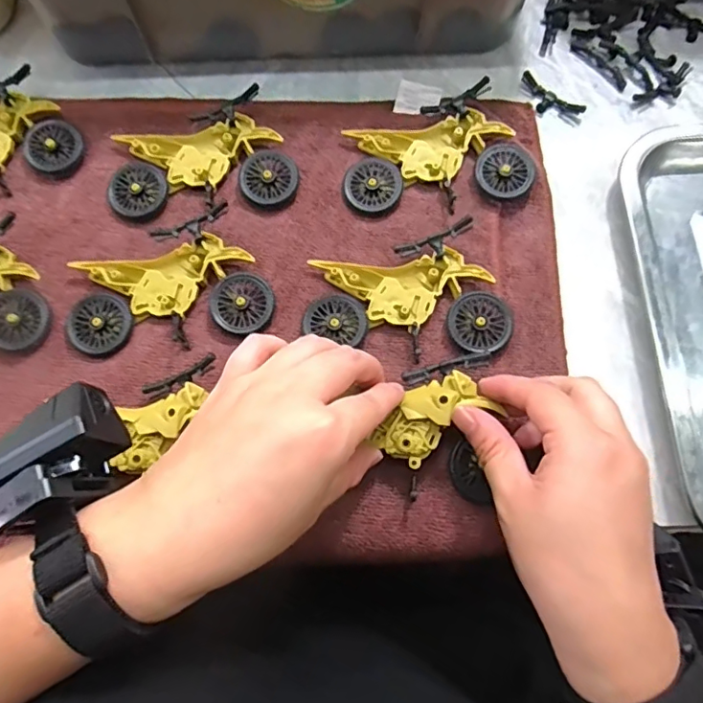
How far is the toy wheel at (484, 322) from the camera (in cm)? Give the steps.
Endpoints: (446, 322), (513, 322)
Real size ~ 3.9 cm
Apparent size = 513 - 446 = 67 px
Focal length ~ 540 px
Distance from the camera = focal length * real size / apparent size = 540 * 3.9 / 67 = 31.4 cm
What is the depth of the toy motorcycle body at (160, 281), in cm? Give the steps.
Endpoints: (67, 266), (254, 259)
Real size ~ 11.4 cm
Apparent size = sqrt((254 - 67)**2 + (266 - 259)**2) = 187 px
Distance from the camera = focal length * real size / apparent size = 540 * 11.4 / 187 = 32.9 cm
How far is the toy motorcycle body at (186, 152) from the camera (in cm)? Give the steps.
Endpoints: (110, 138), (282, 142)
Real size ~ 11.2 cm
Apparent size = sqrt((282 - 110)**2 + (142 - 138)**2) = 172 px
Distance from the camera = focal length * real size / apparent size = 540 * 11.2 / 172 = 35.2 cm
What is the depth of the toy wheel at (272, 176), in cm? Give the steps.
Endpoints: (238, 178), (299, 178)
Real size ~ 4.0 cm
Apparent size = 299 - 238 = 61 px
Distance from the camera = focal length * real size / apparent size = 540 * 4.0 / 61 = 35.4 cm
